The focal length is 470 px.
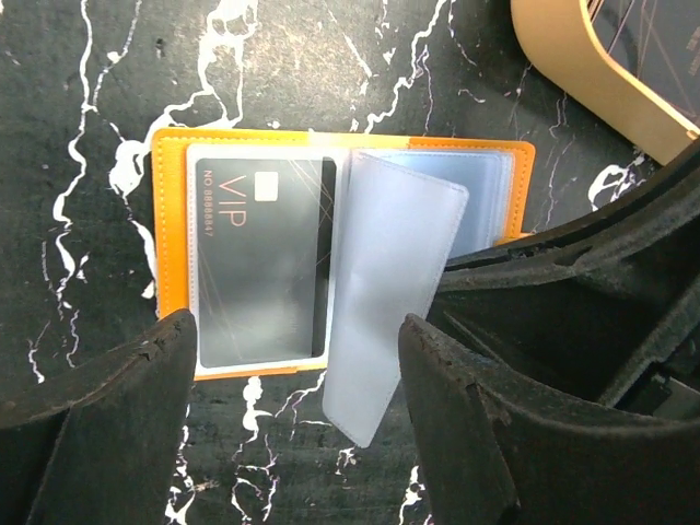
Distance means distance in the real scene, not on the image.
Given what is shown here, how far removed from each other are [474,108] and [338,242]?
8.1 cm

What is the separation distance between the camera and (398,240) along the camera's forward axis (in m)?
0.151

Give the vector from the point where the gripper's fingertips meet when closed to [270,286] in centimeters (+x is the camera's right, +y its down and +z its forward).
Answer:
(-1.5, -1.0, 4.1)

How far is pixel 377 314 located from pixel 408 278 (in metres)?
0.020

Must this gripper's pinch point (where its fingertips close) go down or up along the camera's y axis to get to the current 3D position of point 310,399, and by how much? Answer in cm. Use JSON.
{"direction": "down", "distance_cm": 4.6}

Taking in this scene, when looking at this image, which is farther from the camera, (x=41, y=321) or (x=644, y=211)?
(x=41, y=321)

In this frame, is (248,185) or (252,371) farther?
(252,371)

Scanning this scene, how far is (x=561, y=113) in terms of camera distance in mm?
219

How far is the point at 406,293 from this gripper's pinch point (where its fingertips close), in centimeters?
3.6

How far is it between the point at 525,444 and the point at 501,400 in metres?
0.014

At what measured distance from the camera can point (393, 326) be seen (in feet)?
0.525

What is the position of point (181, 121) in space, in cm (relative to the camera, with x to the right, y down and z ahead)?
(-6.2, -5.2, 16.9)

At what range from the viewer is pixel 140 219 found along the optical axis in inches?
6.89

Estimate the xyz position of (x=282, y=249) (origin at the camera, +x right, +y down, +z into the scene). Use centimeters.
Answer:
(-2.7, -0.5, 18.6)

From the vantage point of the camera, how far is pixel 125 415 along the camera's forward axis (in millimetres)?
87

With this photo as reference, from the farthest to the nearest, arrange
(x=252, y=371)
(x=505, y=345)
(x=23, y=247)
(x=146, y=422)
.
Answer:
1. (x=252, y=371)
2. (x=23, y=247)
3. (x=505, y=345)
4. (x=146, y=422)

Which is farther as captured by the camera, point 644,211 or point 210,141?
point 210,141

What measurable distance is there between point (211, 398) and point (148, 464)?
0.111 metres

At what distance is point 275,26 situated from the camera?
0.559 ft

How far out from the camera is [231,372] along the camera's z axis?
195 millimetres

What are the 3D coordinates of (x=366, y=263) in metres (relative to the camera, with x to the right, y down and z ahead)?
(0.005, 0.000, 0.163)

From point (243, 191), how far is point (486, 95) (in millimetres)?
110

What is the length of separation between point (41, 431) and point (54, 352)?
0.478 ft

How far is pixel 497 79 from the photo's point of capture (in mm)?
204

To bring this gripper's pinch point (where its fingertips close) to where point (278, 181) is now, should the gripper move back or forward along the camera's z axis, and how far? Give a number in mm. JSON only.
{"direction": "forward", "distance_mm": 30}

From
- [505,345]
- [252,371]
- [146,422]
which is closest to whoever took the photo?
[146,422]

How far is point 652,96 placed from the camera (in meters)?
0.177
